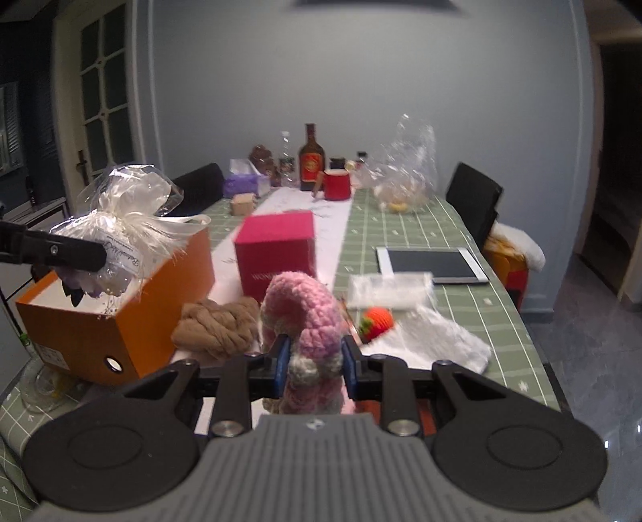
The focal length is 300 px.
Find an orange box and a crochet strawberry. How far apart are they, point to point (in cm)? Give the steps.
Orange box: pixel (161, 305), depth ≈ 34.8 cm
Crochet strawberry: pixel (377, 321), depth ≈ 38.3 cm
Difference across the image ≈ 28.0 cm
Depth difference = 38.3 - 34.8 = 3.5 cm
Distance = √(difference across the image² + depth difference²) = √(28.0² + 3.5²) = 28.2 cm
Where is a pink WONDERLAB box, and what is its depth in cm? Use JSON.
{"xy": [277, 251], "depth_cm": 42.8}
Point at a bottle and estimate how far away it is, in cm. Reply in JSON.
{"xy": [311, 165], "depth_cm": 104.9}
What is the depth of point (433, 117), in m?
1.032
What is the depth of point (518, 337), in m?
0.368
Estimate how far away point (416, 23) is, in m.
0.847
